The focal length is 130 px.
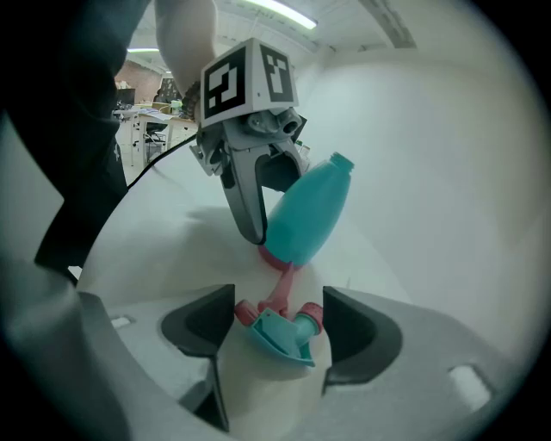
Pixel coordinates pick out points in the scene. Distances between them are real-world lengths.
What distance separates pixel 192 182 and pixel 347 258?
0.335m

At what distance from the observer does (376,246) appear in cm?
85.6

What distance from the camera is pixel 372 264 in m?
0.275

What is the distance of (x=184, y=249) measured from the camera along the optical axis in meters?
0.116

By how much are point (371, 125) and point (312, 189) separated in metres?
1.449

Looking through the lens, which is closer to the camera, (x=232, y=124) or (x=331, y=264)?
(x=232, y=124)

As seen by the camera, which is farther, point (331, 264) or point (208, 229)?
point (331, 264)

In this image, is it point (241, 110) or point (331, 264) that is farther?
point (331, 264)

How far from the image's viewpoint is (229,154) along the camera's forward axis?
10.6 cm

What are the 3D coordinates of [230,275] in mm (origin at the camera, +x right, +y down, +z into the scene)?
(-46, 55, 120)

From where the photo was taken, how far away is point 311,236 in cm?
12.9

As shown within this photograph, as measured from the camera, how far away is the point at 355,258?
0.844 feet

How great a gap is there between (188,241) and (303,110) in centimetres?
266.4

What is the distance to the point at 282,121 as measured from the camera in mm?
118

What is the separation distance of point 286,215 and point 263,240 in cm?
3.4

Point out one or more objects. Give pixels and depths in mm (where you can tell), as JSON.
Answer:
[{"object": "bottle", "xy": [308, 215], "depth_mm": 122}, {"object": "strip light", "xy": [279, 9]}]

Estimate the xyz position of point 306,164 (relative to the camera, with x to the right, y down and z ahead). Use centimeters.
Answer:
(37.9, -71.1, 155.2)

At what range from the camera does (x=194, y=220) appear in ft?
0.487
